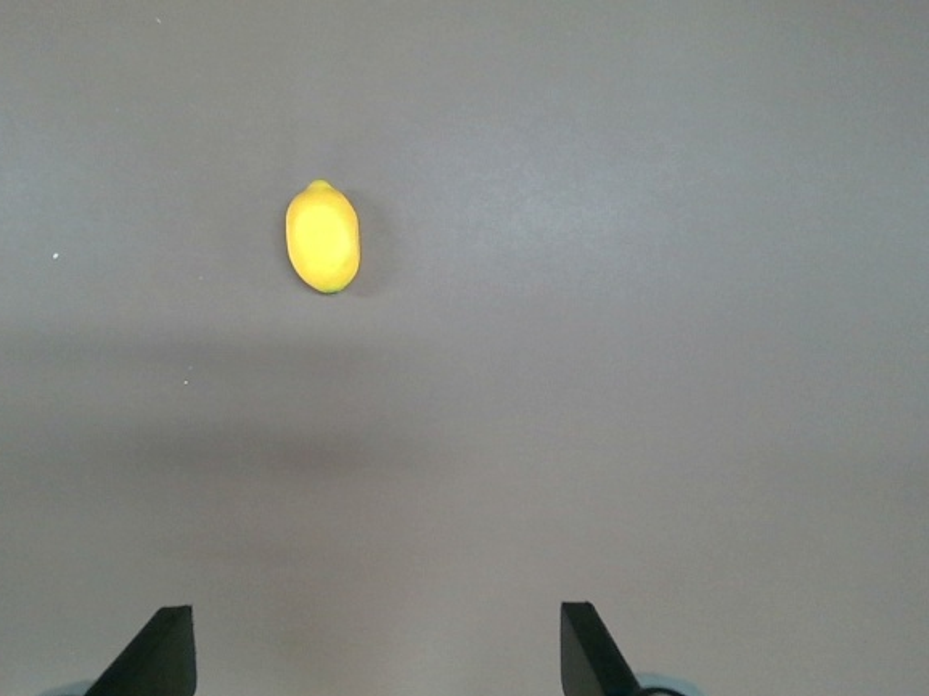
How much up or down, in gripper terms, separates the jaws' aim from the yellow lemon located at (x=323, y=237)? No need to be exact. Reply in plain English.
In the end effector frame, the vertical misalignment between the approach axis and the yellow lemon located at (x=323, y=237) is 14 centimetres up.
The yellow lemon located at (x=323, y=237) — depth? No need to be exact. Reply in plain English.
The yellow lemon located at (x=323, y=237) has a depth from the camera of 49 centimetres.
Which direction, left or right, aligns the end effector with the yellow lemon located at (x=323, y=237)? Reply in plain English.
In this image, the yellow lemon located at (x=323, y=237) sits on the gripper's left.
